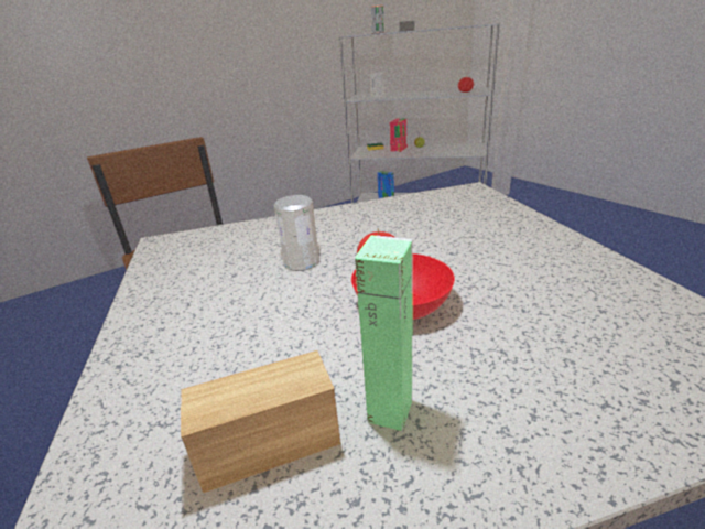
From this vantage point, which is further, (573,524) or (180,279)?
(180,279)

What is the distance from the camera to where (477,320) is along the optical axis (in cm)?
57.8

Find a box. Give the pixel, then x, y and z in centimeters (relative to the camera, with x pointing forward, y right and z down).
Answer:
(387, 327), at (36.6, 3.1, 5.6)

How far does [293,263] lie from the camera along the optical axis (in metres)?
0.729

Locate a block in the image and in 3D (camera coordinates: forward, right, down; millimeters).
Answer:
[258, 419], at (364, -83, 137)

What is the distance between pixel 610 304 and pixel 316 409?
457 millimetres

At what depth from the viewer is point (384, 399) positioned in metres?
0.410

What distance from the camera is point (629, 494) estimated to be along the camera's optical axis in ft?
1.156

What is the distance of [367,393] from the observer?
416 mm

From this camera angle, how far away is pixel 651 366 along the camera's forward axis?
1.570 feet

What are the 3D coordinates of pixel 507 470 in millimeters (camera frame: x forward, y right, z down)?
(379, 142, 189)

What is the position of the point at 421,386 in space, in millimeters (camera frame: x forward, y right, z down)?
(477, 80, 141)

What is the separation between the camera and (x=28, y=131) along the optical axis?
2.110 metres

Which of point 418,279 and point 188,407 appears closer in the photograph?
point 188,407

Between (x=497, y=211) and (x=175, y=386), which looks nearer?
(x=175, y=386)

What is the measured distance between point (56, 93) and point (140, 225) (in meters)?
0.806

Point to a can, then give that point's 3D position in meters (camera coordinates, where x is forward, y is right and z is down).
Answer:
(297, 231), at (0.698, -0.092, -0.055)

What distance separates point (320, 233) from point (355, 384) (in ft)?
1.474

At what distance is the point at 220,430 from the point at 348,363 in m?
0.198

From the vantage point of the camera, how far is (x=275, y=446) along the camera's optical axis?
38.6cm
